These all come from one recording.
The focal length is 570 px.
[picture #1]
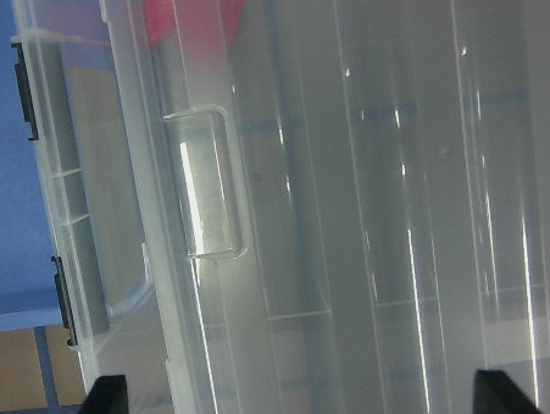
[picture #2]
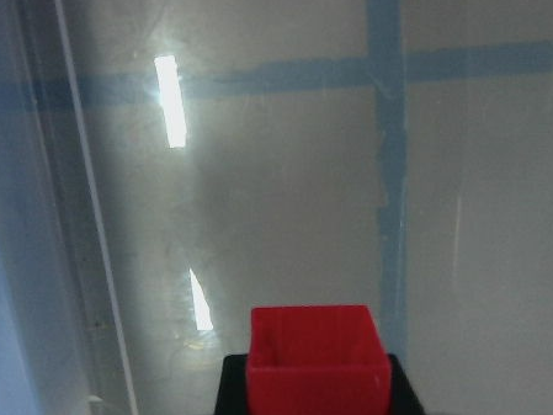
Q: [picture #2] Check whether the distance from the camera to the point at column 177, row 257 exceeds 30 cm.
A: no
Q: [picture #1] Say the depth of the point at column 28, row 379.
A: 50.2 cm
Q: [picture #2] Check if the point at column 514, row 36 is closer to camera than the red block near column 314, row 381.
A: no
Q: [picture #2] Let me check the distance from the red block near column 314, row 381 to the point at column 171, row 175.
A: 9.4 cm
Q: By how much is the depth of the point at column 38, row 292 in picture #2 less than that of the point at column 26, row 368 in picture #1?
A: 30.5 cm
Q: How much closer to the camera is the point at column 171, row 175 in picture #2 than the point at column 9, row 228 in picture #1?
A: 28.0 cm
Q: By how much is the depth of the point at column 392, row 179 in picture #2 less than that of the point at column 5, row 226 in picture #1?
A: 27.8 cm
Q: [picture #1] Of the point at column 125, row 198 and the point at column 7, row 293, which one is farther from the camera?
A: the point at column 7, row 293
